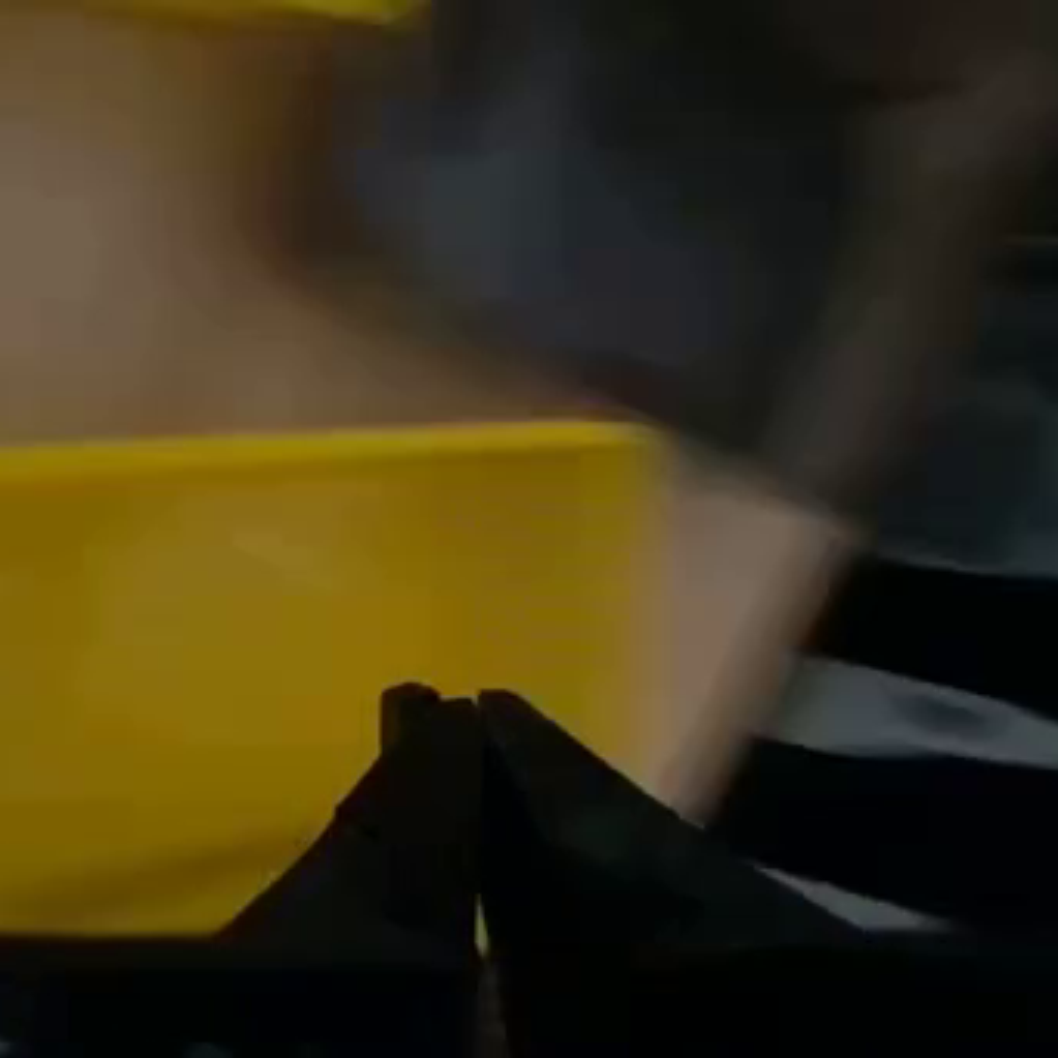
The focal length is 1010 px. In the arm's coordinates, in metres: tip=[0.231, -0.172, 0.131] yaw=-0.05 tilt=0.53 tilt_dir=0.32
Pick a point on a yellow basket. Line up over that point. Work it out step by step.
Yellow basket: at (150, 606)
Spot straight below the gripper: (140, 565)
Gap right in the image: about 0.002 m
Gap up in the image: about -0.010 m
Image right, in the arm's axes = (cos(yaw), sin(yaw)) = (cos(-0.05), sin(-0.05)) = (0.999, -0.050)
Image up, in the arm's axes = (-sin(yaw), cos(yaw)) = (0.050, 0.999)
Move = gap right * image right + gap up * image up = 0.002 * (0.999, -0.050) + (-0.010) * (0.050, 0.999) = (0.001, -0.010) m
Goal = tip + move = (0.231, -0.172) + (0.001, -0.010) = (0.232, -0.182) m
Distance to move = sqrt(0.001^2 + (-0.010)^2) = 0.010 m
Lined up to begin with (within 0.02 m)? 0.010 < 0.02, so yes
